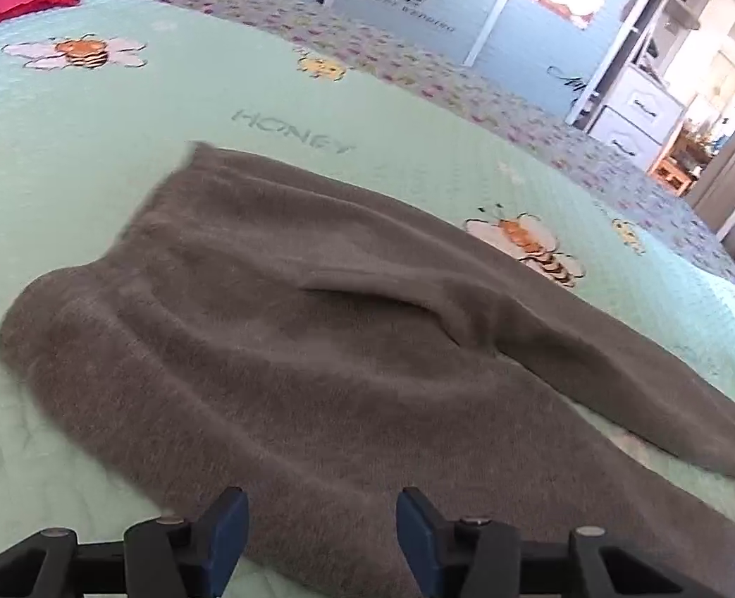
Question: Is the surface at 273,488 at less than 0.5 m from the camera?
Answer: Yes

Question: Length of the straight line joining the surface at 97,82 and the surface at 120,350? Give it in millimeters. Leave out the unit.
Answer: 387

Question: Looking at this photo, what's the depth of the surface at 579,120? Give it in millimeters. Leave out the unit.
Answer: 2264

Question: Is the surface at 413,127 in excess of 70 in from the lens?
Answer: No

